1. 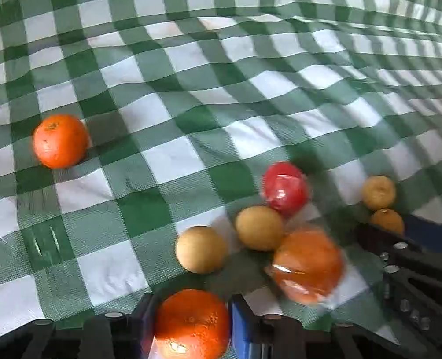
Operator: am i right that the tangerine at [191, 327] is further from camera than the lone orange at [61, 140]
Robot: No.
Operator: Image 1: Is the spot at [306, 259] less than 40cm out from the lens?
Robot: Yes.
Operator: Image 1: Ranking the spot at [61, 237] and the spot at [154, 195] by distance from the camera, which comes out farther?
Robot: The spot at [154, 195].
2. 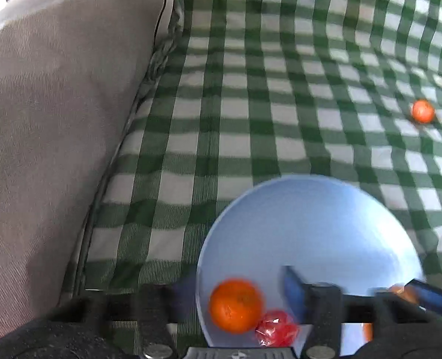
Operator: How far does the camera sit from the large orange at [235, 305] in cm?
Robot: About 16.6cm.
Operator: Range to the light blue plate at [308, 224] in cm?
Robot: About 22.8cm.
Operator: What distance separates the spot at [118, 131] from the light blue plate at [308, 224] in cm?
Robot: About 20.1cm.
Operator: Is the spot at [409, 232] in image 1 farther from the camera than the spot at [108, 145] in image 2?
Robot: No.
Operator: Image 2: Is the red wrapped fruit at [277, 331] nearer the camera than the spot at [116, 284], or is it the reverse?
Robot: The red wrapped fruit at [277, 331].
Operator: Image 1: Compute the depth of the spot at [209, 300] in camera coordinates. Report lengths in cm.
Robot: About 13.2cm.
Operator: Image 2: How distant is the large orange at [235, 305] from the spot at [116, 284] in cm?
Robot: About 9.5cm.
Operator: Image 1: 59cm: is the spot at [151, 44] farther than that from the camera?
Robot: No.
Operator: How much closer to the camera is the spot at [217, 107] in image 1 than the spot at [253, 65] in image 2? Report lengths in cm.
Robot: 13.5cm.
